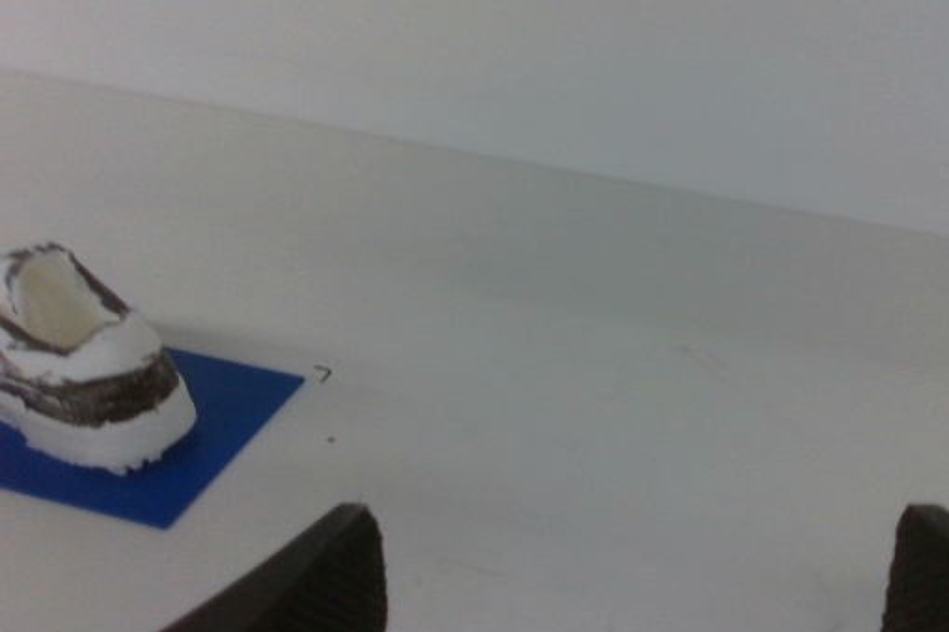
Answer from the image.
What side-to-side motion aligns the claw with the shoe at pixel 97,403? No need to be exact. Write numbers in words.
nineteen centimetres to the left
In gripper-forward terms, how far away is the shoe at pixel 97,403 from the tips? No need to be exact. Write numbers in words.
eighteen centimetres
